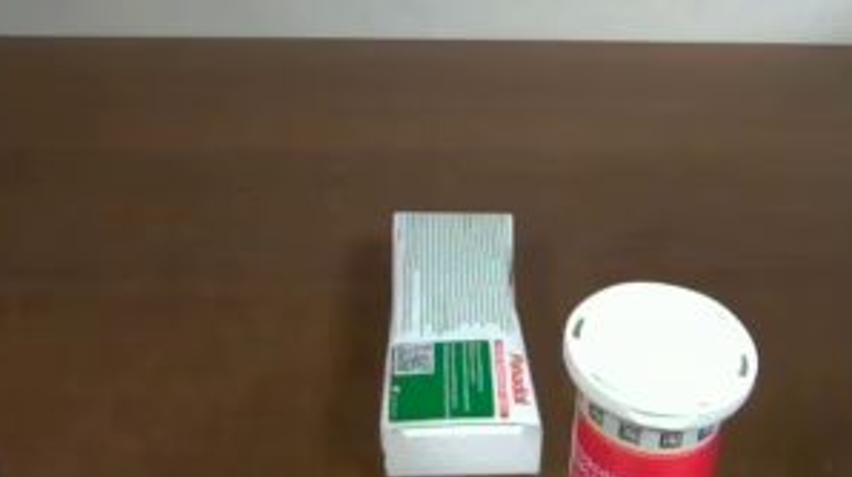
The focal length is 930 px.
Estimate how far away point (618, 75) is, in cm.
57.8
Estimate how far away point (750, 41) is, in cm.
62.5
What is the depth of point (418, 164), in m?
0.483
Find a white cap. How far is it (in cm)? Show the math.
Location: (659, 352)
Endpoints: (567, 325), (751, 386)
Size in the image = √((751 - 567)² + (386 - 325)²) = 194 px
Actual size ≈ 3.3 cm
Distance = focal length × actual size / size in the image = 930 × 3.3 / 194 = 15.8 cm
